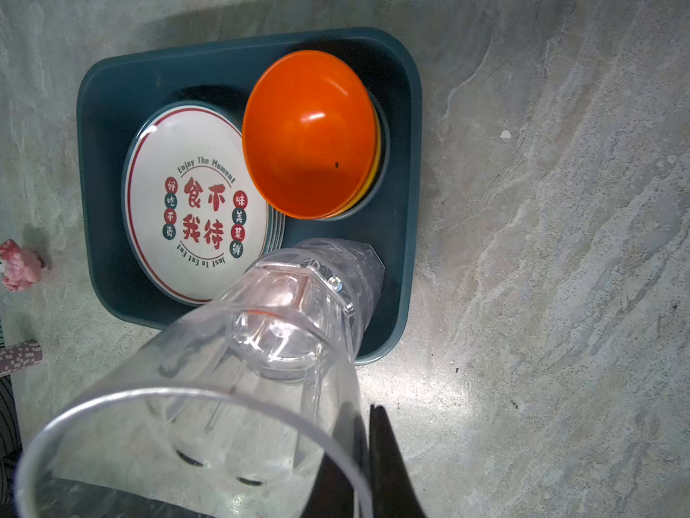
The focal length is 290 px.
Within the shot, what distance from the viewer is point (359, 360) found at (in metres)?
0.242

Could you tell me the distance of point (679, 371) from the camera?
22.8cm

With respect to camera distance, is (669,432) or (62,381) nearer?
(669,432)

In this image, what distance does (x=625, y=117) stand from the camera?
21.9cm

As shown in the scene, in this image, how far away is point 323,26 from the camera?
0.289 meters

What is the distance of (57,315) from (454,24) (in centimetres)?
65.9

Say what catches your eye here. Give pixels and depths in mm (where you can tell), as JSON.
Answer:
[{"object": "bin", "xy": [114, 134], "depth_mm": 335}, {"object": "pink figurine", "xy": [17, 264], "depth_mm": 445}, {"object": "orange bowl", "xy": [311, 130], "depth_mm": 247}, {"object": "held glass", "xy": [203, 404]}]

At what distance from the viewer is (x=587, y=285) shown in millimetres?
243

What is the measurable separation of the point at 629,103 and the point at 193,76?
1.268 ft

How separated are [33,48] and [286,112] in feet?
1.505

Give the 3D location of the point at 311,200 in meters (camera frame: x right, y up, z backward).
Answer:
(-0.027, 0.046, -0.245)

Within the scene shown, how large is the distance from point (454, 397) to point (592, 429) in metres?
0.121

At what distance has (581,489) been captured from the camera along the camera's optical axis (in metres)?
0.265

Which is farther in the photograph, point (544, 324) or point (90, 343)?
point (90, 343)

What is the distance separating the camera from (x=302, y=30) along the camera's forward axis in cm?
29.6

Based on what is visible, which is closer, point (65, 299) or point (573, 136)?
point (573, 136)

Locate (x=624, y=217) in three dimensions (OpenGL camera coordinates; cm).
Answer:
(23.1, 3.2, -22.8)

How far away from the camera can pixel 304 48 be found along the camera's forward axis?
0.747 feet
